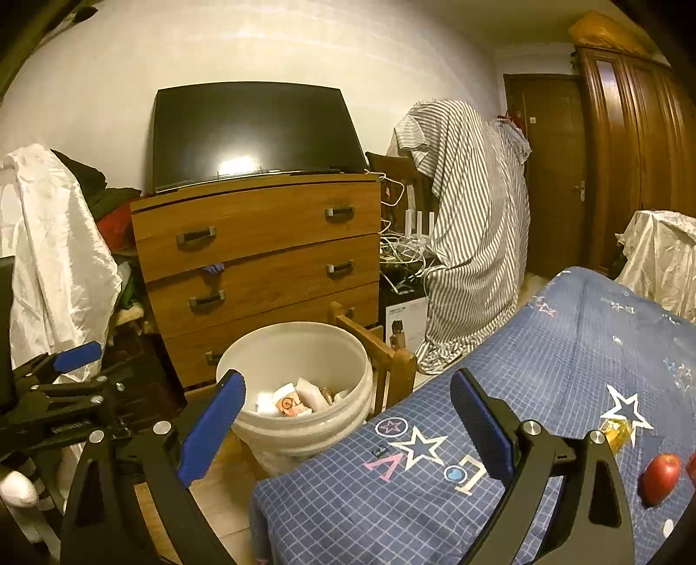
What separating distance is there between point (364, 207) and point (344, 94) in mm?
752

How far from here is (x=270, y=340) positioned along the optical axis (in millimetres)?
466

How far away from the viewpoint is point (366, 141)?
1.20 m

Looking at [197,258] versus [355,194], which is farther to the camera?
[355,194]

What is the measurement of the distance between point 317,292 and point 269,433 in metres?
0.59

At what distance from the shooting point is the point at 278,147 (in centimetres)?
82.9

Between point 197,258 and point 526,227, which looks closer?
point 197,258

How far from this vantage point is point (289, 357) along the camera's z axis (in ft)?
1.60

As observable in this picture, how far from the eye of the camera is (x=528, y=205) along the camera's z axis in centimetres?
184.0

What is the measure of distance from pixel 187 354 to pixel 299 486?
0.59 metres

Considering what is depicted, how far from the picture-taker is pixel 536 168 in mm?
1812

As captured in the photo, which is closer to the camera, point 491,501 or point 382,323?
point 491,501

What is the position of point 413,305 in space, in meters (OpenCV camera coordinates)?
(0.266, 0.030, 1.058)

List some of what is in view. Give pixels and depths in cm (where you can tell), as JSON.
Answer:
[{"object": "red apple", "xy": [661, 478]}, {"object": "bed", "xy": [544, 348], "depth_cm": 40.6}, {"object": "yellow wrapper", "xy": [616, 430]}]

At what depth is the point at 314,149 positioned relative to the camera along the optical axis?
2.992ft

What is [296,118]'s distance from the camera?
87.4cm

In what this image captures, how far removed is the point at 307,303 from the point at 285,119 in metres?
0.71

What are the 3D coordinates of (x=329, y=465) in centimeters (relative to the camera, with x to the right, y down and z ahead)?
(-1.9, 17.7, 24.3)
